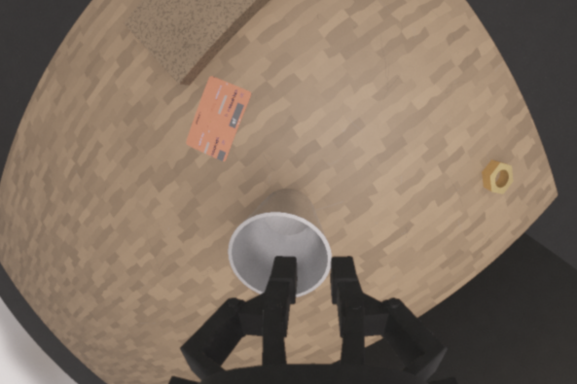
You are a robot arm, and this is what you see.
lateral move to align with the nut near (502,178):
right by 9.9 inches
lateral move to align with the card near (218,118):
left by 4.3 inches
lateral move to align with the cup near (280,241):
left by 1.5 inches
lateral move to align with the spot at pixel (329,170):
right by 0.7 inches
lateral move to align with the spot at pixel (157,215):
left by 8.2 inches
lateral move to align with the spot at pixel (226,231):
left by 4.3 inches
